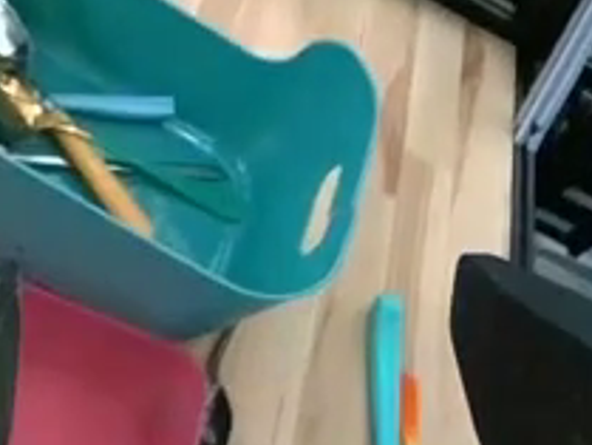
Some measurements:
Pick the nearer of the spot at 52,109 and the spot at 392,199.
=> spot at 52,109
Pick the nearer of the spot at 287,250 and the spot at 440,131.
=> spot at 287,250
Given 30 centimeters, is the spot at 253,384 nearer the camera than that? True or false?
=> False.
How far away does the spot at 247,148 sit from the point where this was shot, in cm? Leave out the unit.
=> 58.2
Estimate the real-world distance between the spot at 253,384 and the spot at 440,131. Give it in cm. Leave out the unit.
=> 28.2
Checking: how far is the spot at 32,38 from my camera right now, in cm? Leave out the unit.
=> 55.2
